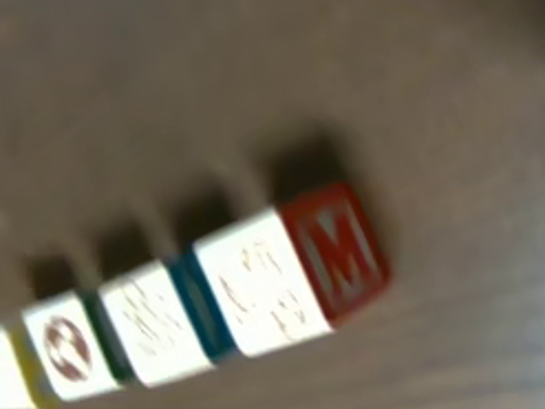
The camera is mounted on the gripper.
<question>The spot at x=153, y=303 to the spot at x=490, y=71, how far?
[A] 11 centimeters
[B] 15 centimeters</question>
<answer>[A]</answer>
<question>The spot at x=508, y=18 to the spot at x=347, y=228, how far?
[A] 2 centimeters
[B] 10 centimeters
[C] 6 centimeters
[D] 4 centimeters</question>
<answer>[C]</answer>
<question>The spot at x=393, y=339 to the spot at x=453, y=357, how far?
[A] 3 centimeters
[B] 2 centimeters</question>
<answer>[B]</answer>
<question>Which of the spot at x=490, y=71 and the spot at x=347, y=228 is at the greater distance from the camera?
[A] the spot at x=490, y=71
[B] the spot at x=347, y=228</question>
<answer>[B]</answer>
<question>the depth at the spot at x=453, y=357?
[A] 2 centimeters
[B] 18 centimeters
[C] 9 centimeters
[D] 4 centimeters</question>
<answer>[B]</answer>
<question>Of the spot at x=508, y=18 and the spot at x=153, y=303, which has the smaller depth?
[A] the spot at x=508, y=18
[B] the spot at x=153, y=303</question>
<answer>[A]</answer>
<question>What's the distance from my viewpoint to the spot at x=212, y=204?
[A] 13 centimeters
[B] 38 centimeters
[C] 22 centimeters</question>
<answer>[C]</answer>
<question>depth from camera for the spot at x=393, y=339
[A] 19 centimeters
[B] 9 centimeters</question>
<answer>[A]</answer>
